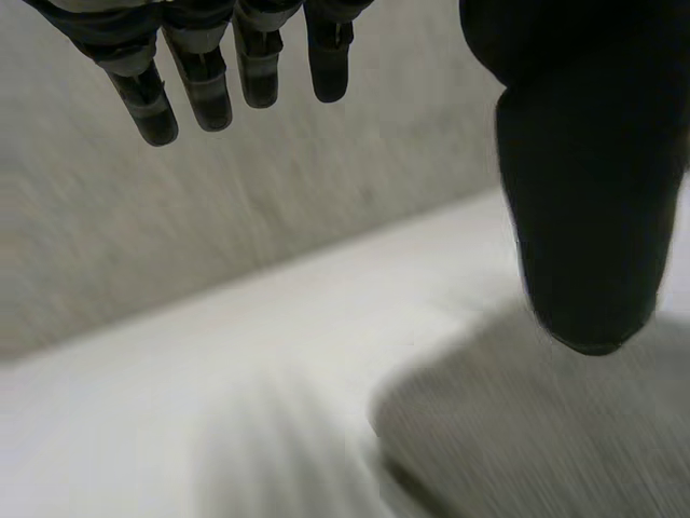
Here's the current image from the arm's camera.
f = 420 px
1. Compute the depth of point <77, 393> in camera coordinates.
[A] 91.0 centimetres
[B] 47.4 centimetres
B
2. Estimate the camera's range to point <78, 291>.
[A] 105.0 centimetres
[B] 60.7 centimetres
B
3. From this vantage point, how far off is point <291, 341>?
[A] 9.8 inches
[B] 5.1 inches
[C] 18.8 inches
C
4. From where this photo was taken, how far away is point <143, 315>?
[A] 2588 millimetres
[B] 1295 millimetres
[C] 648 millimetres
C
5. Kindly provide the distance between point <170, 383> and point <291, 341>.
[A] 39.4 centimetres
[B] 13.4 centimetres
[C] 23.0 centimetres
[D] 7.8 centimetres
B
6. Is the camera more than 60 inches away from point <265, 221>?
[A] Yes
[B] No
B
